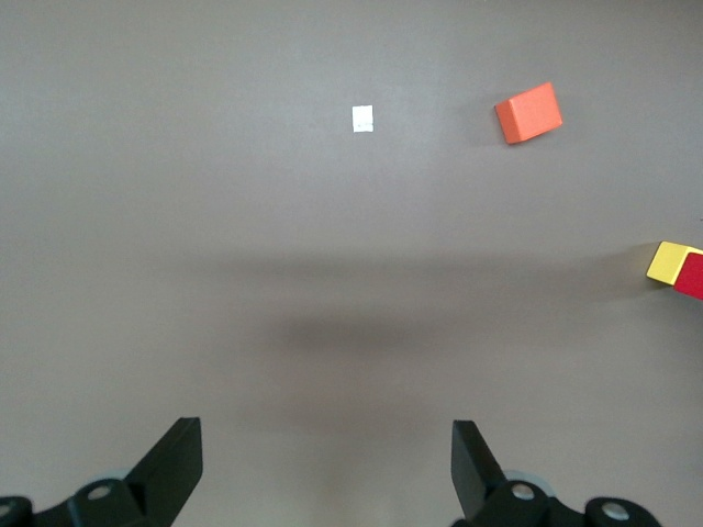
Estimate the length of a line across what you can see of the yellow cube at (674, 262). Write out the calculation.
True span ≈ 4.9 cm
Edges: (666, 282), (682, 244)
Apparent span = √((682 - 666)² + (282 - 244)²) = 41 px
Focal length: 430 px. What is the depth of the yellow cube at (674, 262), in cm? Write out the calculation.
Depth = focal length · true span / apparent span = 430 · 4.9 / 41 = 51.4 cm
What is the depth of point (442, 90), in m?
0.51
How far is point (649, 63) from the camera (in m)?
0.51
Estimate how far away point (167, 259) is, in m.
0.56
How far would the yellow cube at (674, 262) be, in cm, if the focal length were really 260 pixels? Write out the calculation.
Depth = focal length · true span / apparent span = 260 · 4.9 / 41 = 31.1 cm
